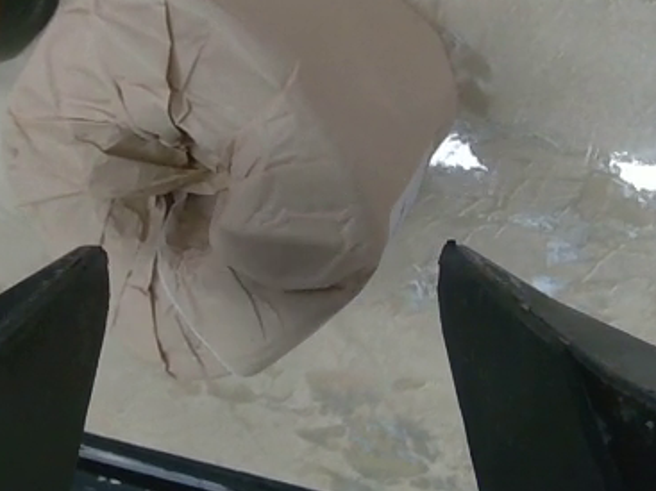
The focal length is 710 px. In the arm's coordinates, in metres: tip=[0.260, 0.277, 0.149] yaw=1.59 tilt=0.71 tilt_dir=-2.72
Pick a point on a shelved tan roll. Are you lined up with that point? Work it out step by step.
Shelved tan roll: at (233, 120)
Spot straight below the gripper: (293, 238)
Offset right in the image ≈ -0.014 m
Offset up in the image ≈ 0.027 m
Image right, in the arm's axes = (cos(yaw), sin(yaw)) = (cos(1.59), sin(1.59)) = (-0.019, 1.000)
Image up, in the arm's axes = (-sin(yaw), cos(yaw)) = (-1.000, -0.019)
Move = offset right · image right + offset up · image up = -0.014 · (-0.019, 1.000) + 0.027 · (-1.000, -0.019) = (-0.027, -0.015) m
Goal = tip + move = (0.260, 0.277) + (-0.027, -0.015) = (0.233, 0.262) m
Distance to move = √((-0.027)² + (-0.015)²) = 0.031 m
Lined up (within 0.02 m)? 0.031 ≥ 0.02, so no
